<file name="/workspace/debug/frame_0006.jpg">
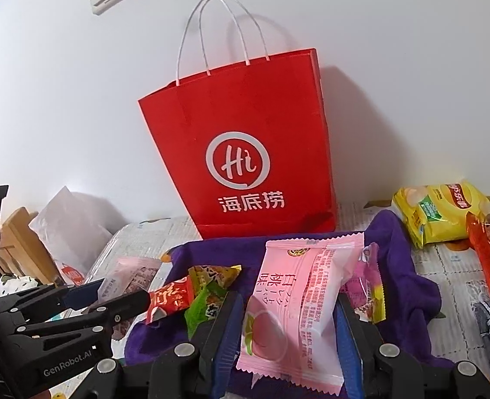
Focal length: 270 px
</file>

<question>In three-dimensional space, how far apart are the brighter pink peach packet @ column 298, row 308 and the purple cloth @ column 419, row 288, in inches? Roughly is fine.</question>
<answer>9 inches.</answer>
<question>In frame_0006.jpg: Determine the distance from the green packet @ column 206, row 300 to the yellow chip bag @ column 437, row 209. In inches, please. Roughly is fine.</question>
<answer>13 inches.</answer>
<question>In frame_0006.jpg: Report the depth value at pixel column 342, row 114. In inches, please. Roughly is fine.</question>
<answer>15 inches.</answer>
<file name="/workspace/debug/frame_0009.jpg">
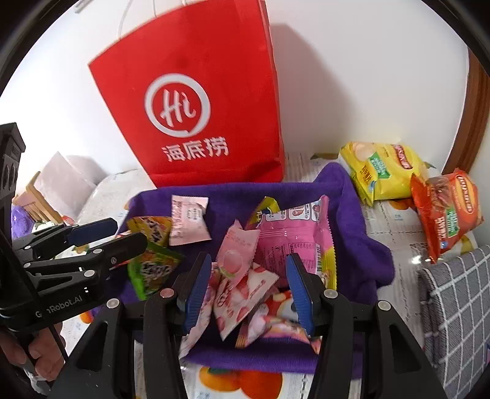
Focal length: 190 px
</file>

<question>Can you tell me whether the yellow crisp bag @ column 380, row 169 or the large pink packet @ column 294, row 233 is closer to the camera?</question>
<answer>The large pink packet.</answer>
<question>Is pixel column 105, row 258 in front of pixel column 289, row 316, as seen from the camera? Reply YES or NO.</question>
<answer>YES.</answer>
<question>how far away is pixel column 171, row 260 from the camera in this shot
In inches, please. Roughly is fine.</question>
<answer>8 inches.</answer>
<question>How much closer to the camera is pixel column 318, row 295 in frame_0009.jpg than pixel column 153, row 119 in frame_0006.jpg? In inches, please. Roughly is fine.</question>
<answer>10 inches.</answer>
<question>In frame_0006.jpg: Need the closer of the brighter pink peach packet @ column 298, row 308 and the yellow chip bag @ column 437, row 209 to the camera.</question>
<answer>The brighter pink peach packet.</answer>
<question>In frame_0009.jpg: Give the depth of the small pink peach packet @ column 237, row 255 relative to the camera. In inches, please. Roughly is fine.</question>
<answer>7 inches.</answer>
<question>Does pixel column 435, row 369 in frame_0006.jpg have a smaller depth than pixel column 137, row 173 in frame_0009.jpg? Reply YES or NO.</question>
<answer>YES.</answer>
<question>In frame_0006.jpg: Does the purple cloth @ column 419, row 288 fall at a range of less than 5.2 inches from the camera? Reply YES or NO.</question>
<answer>NO.</answer>
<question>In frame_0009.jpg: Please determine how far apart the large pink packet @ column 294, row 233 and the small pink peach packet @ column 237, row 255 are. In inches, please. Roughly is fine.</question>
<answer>2 inches.</answer>
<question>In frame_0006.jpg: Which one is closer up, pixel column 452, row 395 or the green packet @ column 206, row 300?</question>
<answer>Pixel column 452, row 395.</answer>
